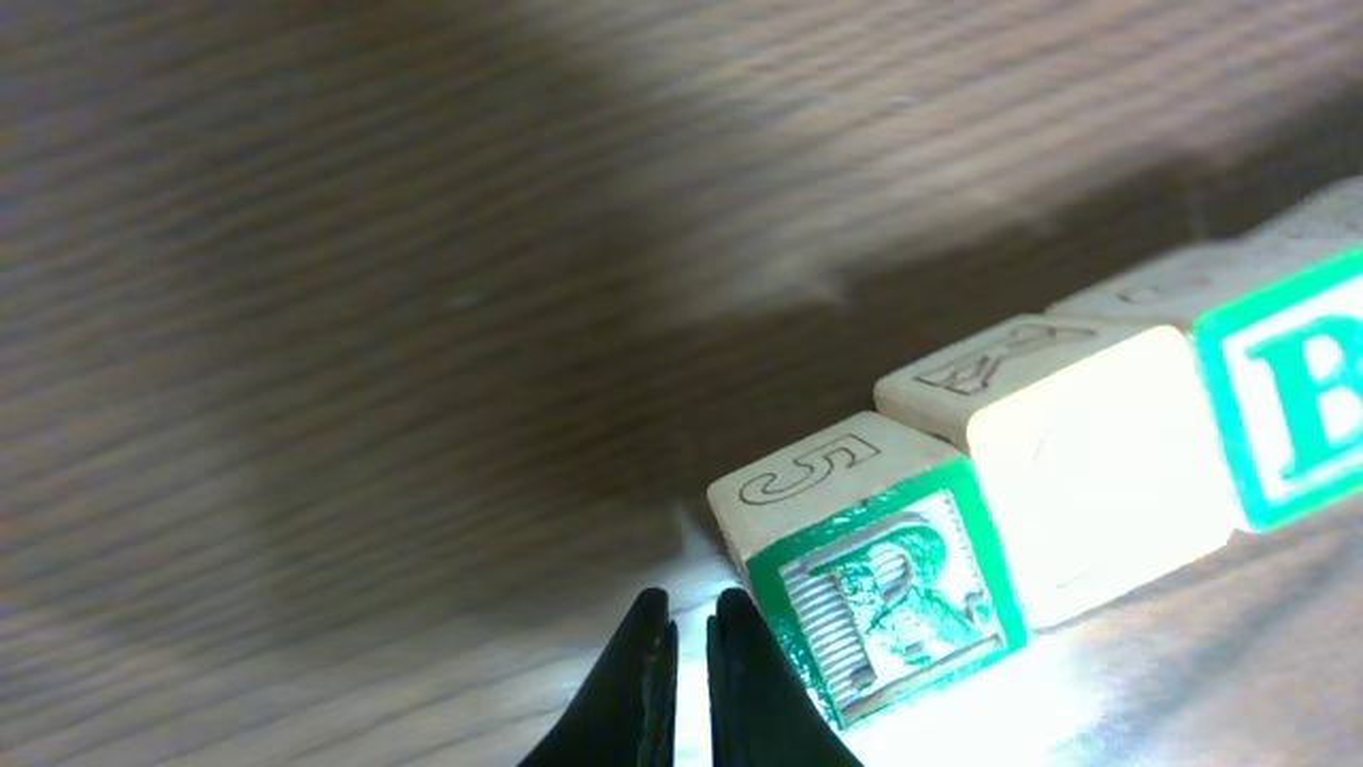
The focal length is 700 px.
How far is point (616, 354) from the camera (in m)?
0.105
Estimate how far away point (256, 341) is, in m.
0.098
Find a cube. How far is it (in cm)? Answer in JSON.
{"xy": [855, 514], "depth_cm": 7.9}
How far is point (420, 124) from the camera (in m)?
0.097
